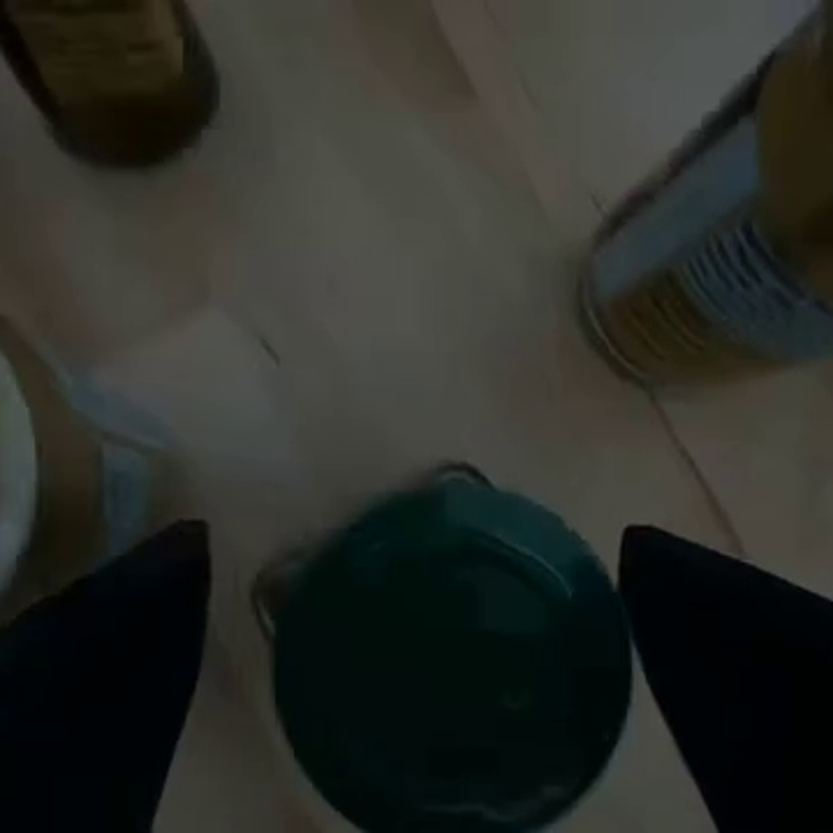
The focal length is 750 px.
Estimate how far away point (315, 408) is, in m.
0.20
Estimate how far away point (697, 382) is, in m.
0.20
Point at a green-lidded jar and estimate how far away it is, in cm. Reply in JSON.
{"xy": [447, 653], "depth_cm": 8.9}
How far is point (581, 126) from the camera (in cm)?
21.5
